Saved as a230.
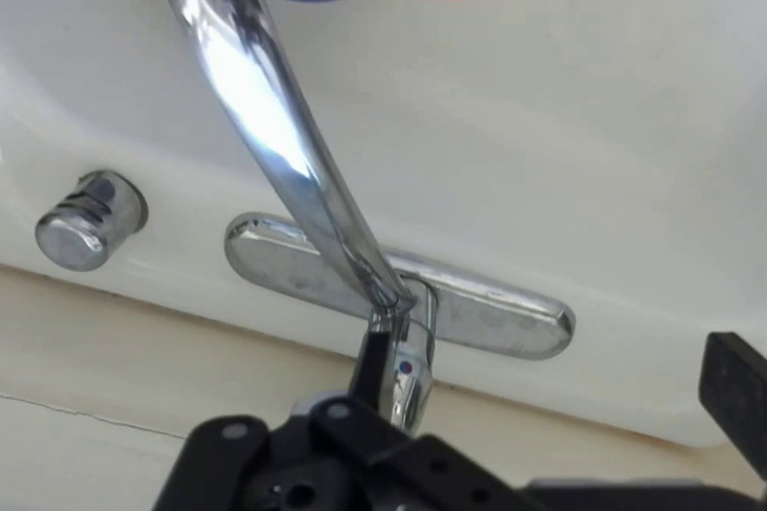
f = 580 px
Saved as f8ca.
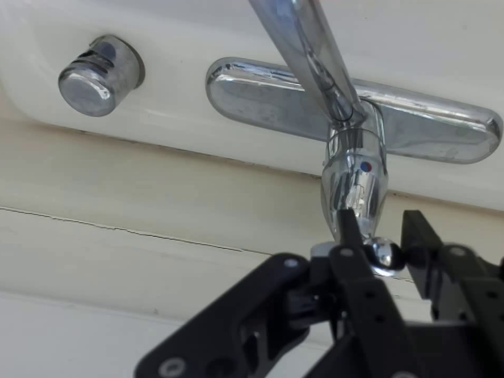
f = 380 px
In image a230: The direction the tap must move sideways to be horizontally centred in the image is right.
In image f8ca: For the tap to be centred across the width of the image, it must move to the left.
